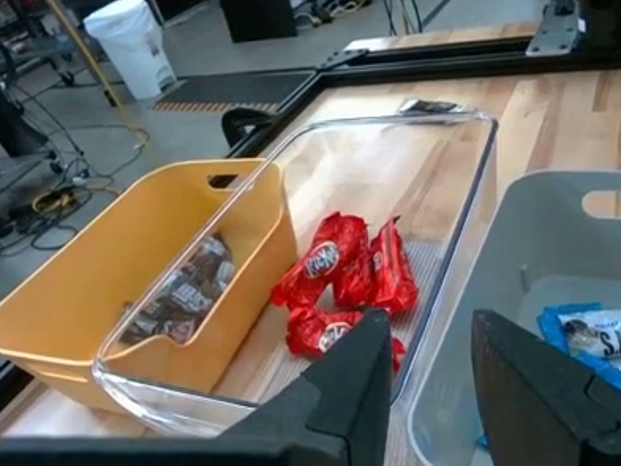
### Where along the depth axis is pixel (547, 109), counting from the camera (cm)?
50 centimetres

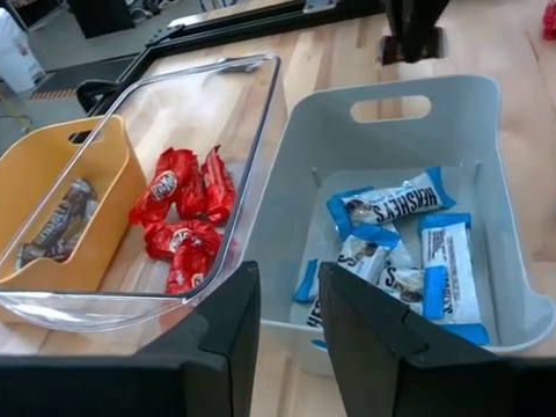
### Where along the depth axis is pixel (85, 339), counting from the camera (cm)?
29 centimetres

